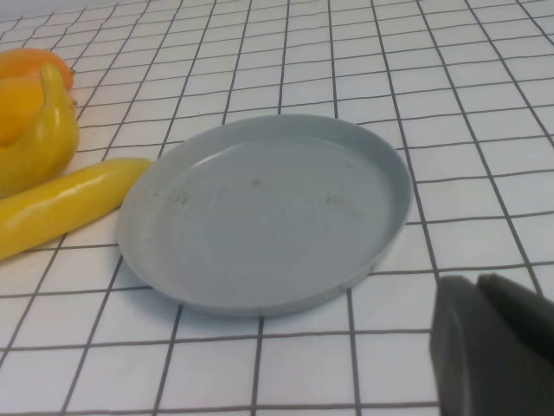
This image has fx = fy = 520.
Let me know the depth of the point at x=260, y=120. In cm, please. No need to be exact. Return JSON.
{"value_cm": 42}

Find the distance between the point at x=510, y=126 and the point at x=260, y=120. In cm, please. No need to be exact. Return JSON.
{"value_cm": 19}

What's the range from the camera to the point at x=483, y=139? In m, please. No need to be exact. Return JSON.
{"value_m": 0.39}

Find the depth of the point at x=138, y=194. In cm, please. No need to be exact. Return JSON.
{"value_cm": 37}

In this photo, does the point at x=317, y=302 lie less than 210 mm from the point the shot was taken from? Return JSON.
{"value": false}

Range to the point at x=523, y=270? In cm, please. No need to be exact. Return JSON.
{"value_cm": 29}

